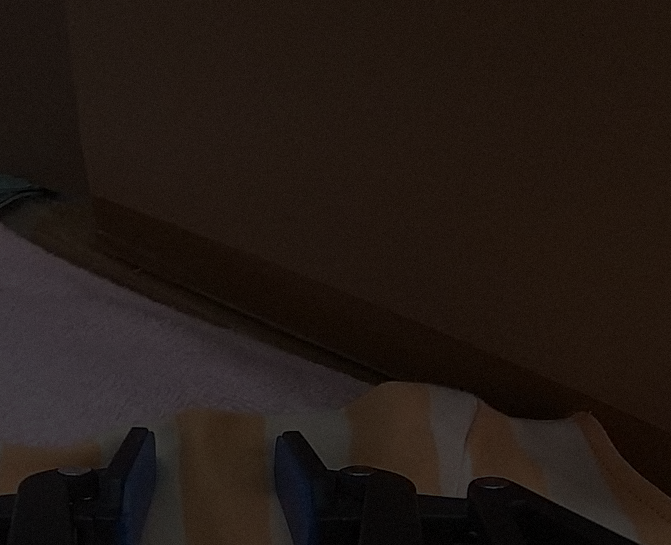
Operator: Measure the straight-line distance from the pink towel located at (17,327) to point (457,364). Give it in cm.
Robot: 16.3 cm
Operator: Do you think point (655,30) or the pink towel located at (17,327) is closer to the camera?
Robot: point (655,30)
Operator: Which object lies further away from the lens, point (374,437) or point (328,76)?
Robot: point (328,76)
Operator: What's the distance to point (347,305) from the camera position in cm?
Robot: 22.4 cm
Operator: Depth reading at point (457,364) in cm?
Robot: 21.3 cm
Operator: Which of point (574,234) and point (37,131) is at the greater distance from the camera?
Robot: point (37,131)
